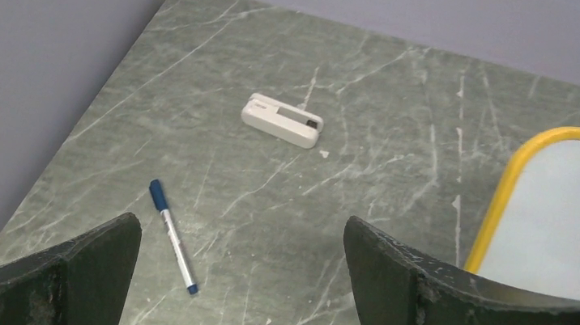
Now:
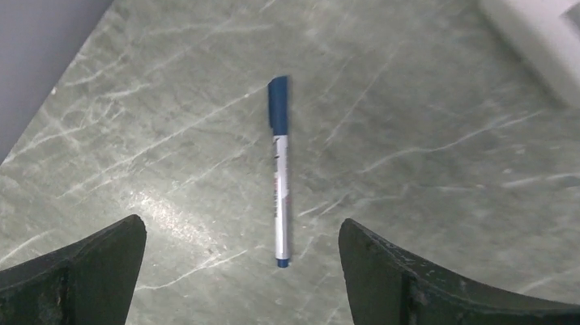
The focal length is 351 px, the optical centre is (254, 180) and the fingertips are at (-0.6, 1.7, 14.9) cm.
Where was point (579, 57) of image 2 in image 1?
[294, 126]
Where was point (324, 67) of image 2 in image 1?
[179, 170]
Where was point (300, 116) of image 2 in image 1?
[174, 199]
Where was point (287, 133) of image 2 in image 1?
[168, 209]
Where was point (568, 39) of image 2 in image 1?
[285, 120]
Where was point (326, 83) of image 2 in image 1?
[183, 178]
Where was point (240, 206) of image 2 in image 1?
[151, 266]
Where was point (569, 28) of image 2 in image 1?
[282, 117]
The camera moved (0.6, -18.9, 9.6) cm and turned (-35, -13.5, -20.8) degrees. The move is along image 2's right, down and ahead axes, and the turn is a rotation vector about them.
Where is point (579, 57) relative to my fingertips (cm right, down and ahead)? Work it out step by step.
Match in image 1: (294, 126)
Lens distortion: small
With the camera's turn undone = (294, 126) rotated by (35, 13.5, 20.8) degrees = (490, -117)
Disparity in y = -117 − 57 = -174 px
Pixels from centre = -117 − 180 = -297 px
Depth = (focal length × move down − pixels from centre × move ahead) / disparity = (351 × (-18.9) − (-297) × 9.6) / (-174) = (-6633.9 − (-2851.2)) / (-174) = -3782.7 / (-174) = 21.7 cm
Right of the camera ≈ 20.4 cm
Down from the camera ≈ -7.7 cm
Offset = (right, down, depth) − fingertips = (20.4, -7.7, 21.7) − (-0.6, 1.7, 14.9) = (21.0, -9.4, 6.8) cm
Between the fingers? no
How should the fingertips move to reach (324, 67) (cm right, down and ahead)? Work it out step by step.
Match in image 1: (179, 170)
Lens distortion: small
With the camera's turn undone = (179, 170) rotated by (35, 13.5, 20.8) degrees = (312, -92)
Disparity in y = -92 − 67 = -159 px
Pixels from centre = -92 − 180 = -272 px
Depth = (focal length × move down − pixels from centre × move ahead) / disparity = (351 × (-18.9) − (-272) × 9.6) / (-159) = (-6633.9 − (-2611.2)) / (-159) = -4022.7 / (-159) = 25.3 cm
Right of the camera = (x − centre x) × depth / focal length = (324 − 254) × 25.3 / 351 = 5.0 cm
Down from the camera = (y − centre y) × depth / focal length = (67 − 180) × 25.3 / 351 = -8.1 cm
Offset = (right, down, depth) − fingertips = (5.0, -8.1, 25.3) − (-0.6, 1.7, 14.9) = (5.6, -9.8, 10.4) cm
Between the fingers? no
